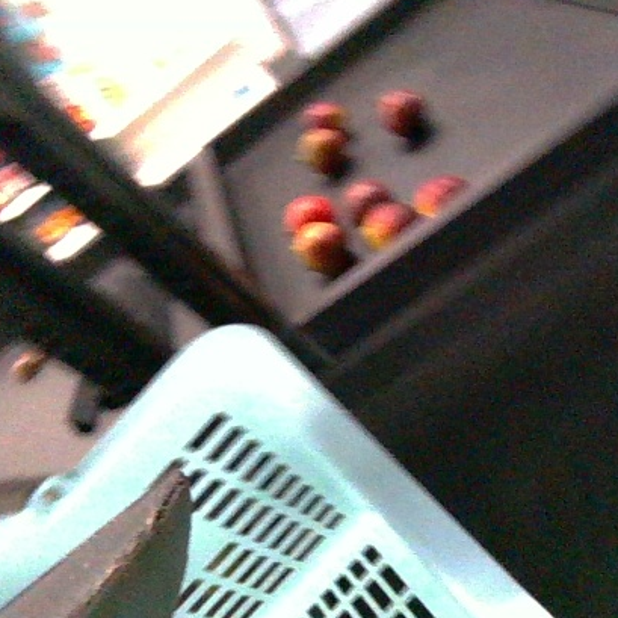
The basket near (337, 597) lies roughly 34.7 centimetres from the fingertips.
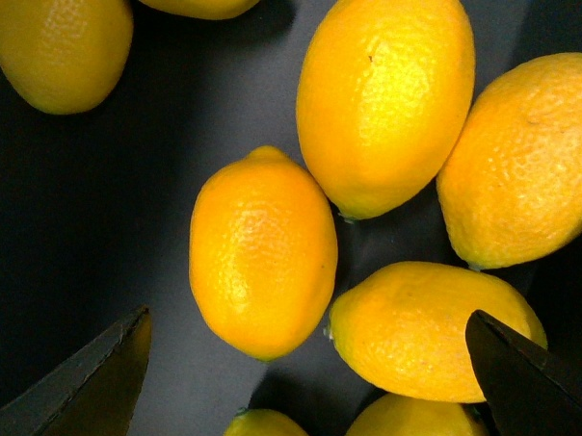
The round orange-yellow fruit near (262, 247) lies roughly 3.9 centimetres from the fingertips.
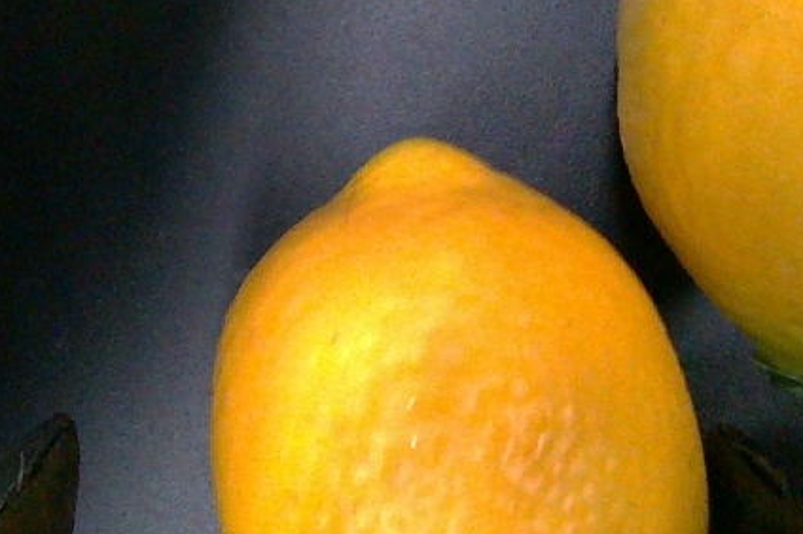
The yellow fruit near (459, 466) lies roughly 2.9 centimetres from the fingertips.
